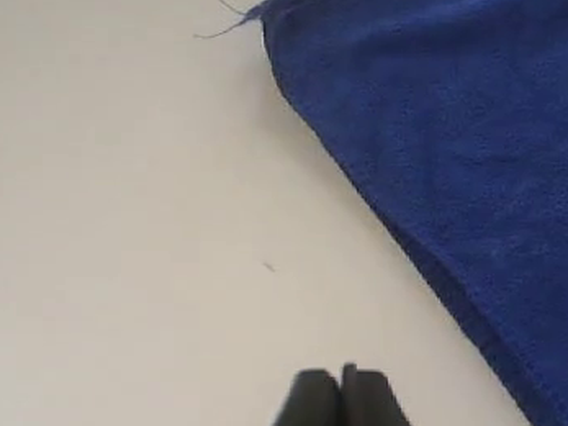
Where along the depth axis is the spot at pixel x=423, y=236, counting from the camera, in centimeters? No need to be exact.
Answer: 33 centimeters
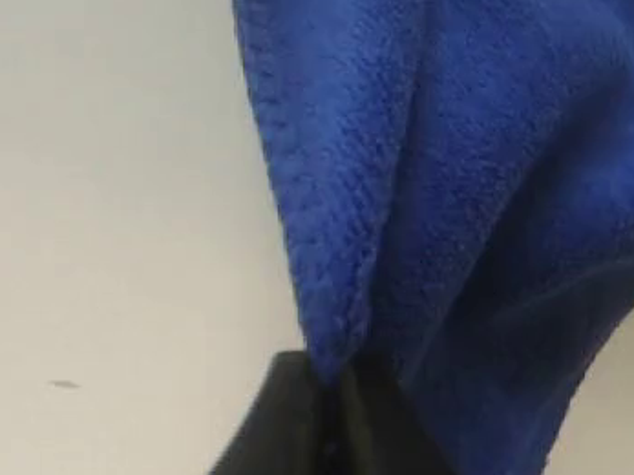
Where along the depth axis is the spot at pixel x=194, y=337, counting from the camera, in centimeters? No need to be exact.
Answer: 24 centimeters
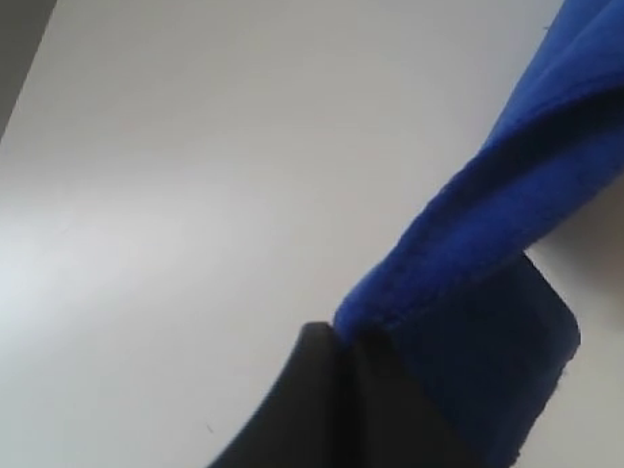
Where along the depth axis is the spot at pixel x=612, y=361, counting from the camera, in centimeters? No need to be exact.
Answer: 37 centimeters
